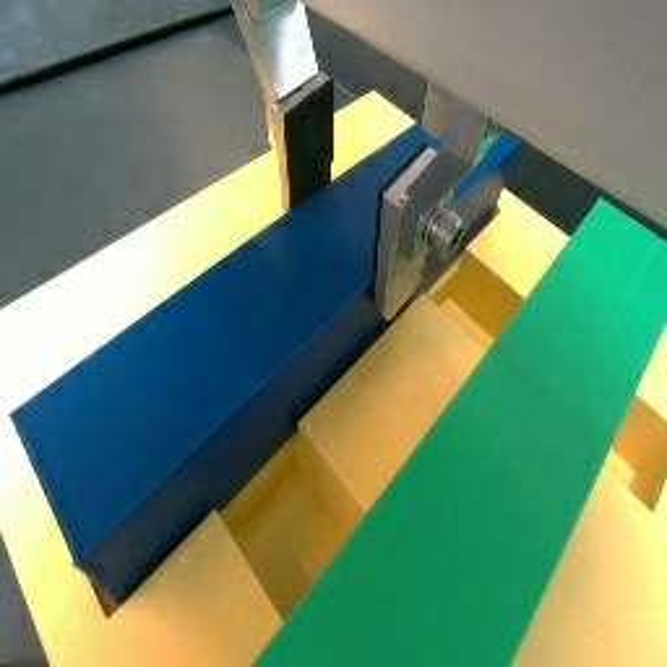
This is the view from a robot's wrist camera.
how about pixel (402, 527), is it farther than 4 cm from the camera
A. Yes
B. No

A. Yes

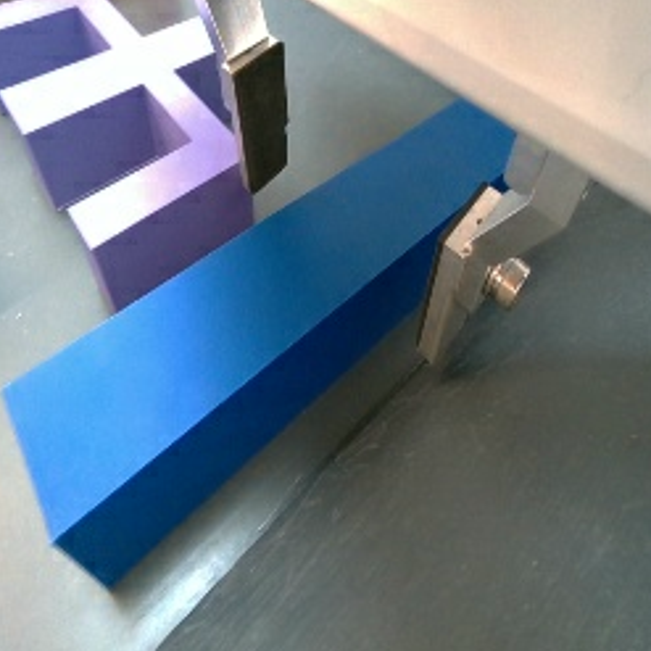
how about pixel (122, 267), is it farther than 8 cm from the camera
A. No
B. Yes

B. Yes

